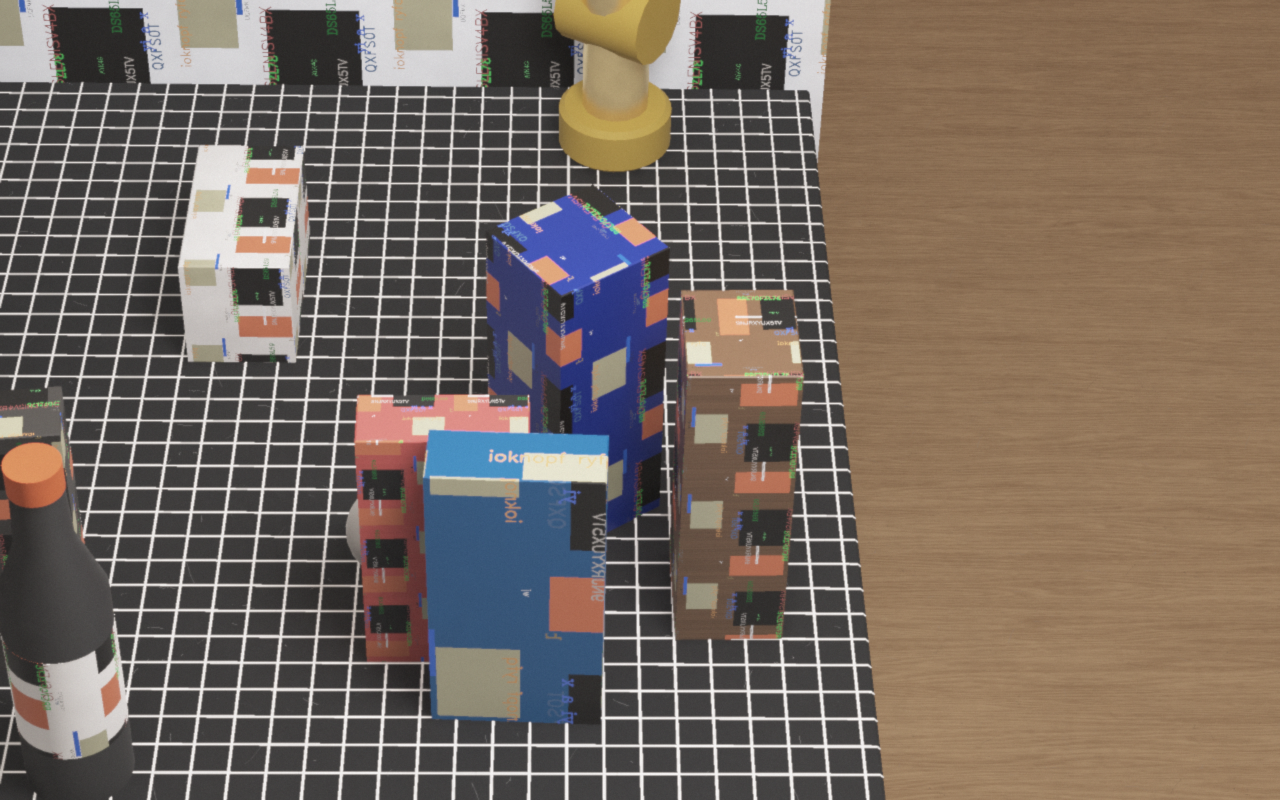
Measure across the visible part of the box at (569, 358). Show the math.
Actual size ≈ 10.6 cm
Edge pixels: (487, 358), (664, 358)
Apparent size = 664 - 487 = 177 px
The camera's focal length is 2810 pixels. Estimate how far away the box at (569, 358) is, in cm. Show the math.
Depth = focal length * actual size / apparent size = 2810 * 10.6 / 177 = 168.3 cm
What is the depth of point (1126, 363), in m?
3.288
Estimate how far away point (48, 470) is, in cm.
141.7
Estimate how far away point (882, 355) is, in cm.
328.8
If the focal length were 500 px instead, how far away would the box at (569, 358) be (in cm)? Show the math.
Depth = focal length * actual size / apparent size = 500 * 10.6 / 177 = 29.9 cm
